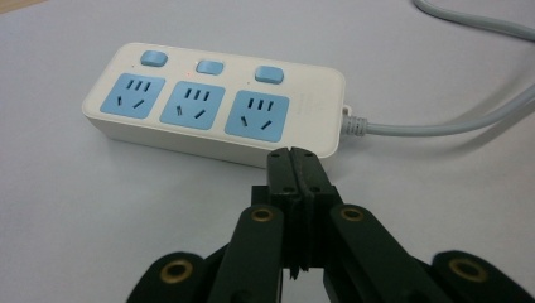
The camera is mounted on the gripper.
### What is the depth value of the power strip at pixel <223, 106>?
Roughly 17 centimetres.

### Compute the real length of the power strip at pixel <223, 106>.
It measures roughly 16 centimetres.

